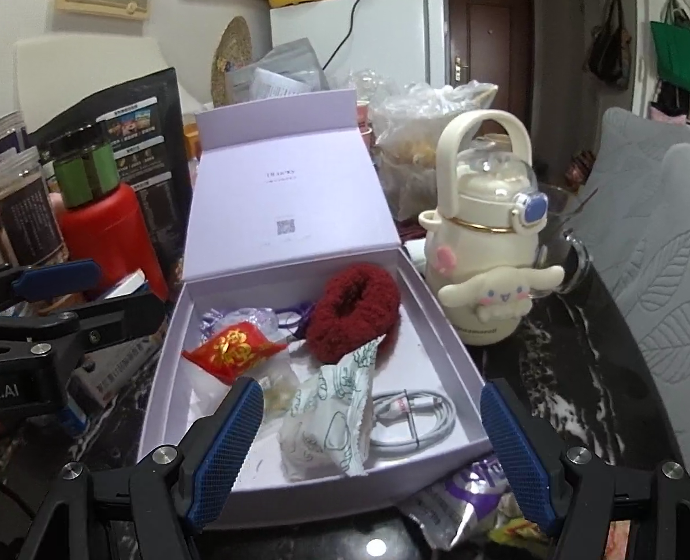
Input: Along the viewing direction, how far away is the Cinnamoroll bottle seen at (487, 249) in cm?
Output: ~24.0 centimetres
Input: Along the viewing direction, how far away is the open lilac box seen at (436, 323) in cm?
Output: ~27.2 centimetres
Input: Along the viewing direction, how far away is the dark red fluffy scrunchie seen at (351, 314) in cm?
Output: ~29.3 centimetres
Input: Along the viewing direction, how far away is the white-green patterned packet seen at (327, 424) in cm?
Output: ~17.2 centimetres
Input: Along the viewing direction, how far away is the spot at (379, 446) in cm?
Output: ~22.4 centimetres
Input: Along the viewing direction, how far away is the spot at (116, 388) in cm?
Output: ~28.1 centimetres
